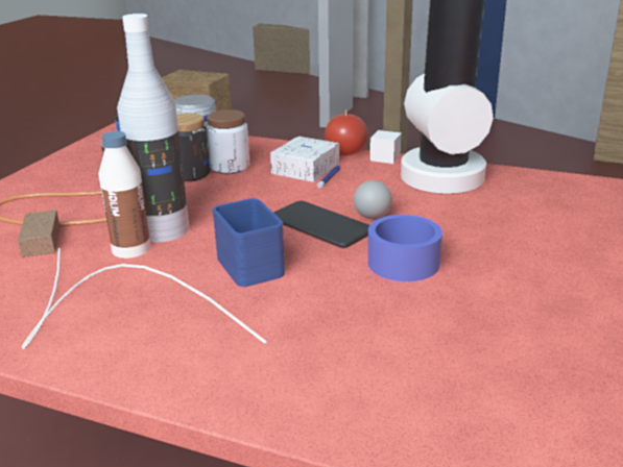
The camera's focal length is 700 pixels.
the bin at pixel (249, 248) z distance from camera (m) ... 0.851
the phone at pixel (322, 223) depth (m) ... 1.007
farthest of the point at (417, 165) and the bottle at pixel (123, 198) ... point at (417, 165)
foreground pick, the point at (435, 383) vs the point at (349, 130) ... point at (435, 383)
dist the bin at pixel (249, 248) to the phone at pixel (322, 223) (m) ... 0.183
